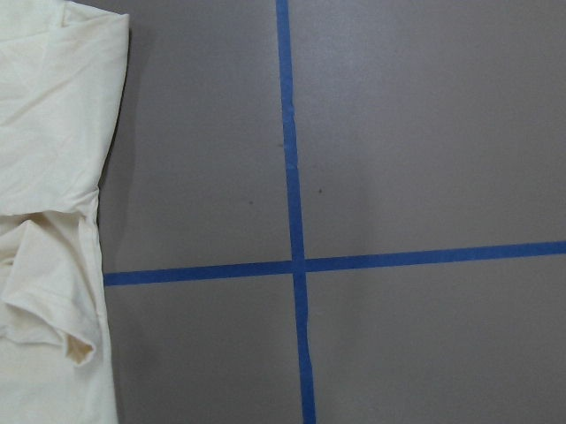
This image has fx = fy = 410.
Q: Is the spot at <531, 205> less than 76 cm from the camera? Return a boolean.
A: True
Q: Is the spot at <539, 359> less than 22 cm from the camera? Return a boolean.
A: False
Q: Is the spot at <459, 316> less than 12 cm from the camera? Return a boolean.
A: False
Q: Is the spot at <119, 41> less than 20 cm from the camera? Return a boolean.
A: False
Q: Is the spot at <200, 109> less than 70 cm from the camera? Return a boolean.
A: True
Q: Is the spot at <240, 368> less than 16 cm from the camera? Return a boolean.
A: False
